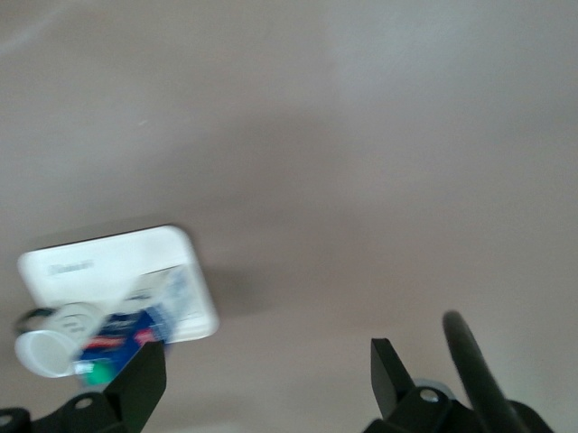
### Report the point-to-point distance between the point at 41,229 and the point at 168,183. (Unit: m) A rough figure will do.
0.25 m

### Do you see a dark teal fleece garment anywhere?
no

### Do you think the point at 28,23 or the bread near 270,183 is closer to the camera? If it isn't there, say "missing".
missing

### Estimate depth: the point at 37,234. (Unit: m) A rough figure will do.
0.60 m

